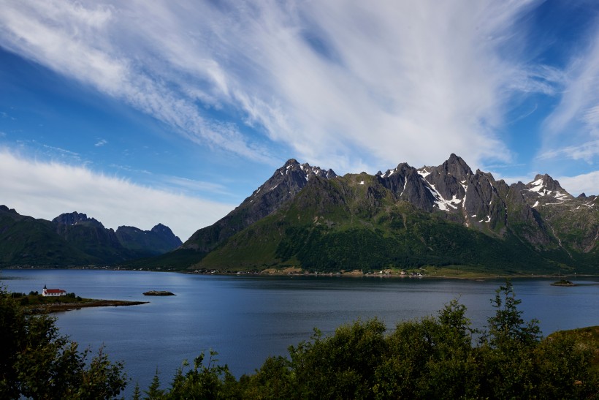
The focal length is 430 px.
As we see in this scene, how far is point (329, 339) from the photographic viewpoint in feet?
201

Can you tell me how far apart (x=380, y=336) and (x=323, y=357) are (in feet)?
35.9

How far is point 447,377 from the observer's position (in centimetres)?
4934

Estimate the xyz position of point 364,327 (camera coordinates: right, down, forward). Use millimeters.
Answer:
(9869, 19514, 65062)

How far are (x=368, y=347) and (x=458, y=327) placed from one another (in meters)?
17.0

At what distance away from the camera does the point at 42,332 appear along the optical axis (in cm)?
4238

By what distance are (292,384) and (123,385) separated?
21.0m

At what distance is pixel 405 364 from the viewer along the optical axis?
54375 mm

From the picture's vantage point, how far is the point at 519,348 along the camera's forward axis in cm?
5738

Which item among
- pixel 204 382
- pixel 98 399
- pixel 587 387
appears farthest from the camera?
pixel 587 387

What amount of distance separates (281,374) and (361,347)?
12977mm

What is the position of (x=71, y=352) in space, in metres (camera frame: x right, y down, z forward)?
(-20.57, 13.69, 38.41)

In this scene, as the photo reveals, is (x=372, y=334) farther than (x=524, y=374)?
Yes

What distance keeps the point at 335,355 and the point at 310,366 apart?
3.73 metres

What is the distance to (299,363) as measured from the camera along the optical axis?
60156 millimetres

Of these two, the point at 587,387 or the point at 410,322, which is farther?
the point at 410,322

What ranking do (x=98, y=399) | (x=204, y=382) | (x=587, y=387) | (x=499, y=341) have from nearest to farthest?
1. (x=98, y=399)
2. (x=204, y=382)
3. (x=587, y=387)
4. (x=499, y=341)

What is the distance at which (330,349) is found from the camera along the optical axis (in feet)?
190

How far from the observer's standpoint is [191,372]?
45.4 meters

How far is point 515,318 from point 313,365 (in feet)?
119

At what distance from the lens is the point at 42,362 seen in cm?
3472

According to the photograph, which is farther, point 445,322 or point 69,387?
point 445,322

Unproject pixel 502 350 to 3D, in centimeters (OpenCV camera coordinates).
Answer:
(2699, 2004, 5675)
